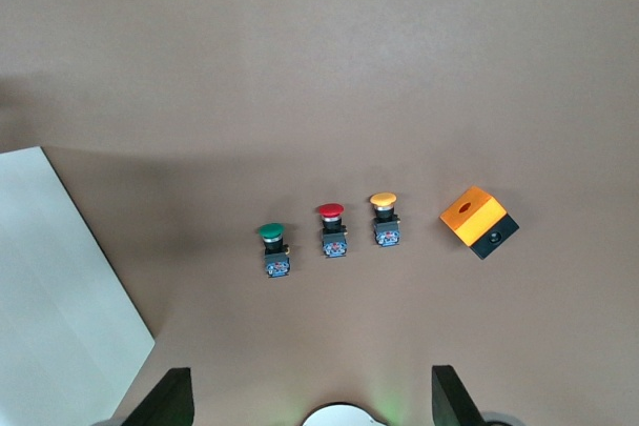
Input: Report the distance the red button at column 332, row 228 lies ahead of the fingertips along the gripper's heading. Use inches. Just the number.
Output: 17.7
